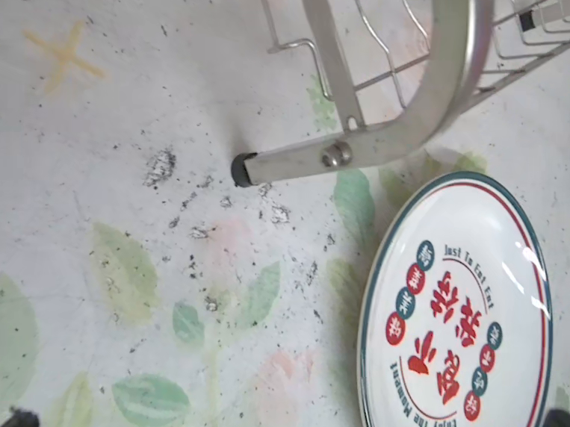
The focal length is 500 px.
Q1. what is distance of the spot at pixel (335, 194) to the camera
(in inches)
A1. around 11.4 in

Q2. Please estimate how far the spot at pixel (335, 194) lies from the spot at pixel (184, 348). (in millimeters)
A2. around 113 mm

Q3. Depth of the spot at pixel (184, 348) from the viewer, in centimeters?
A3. around 23.8 cm

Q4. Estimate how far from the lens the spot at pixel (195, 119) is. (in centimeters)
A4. around 24.0 cm

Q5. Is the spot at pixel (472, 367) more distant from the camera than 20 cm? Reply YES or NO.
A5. YES

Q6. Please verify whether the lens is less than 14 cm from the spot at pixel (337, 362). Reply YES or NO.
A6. NO

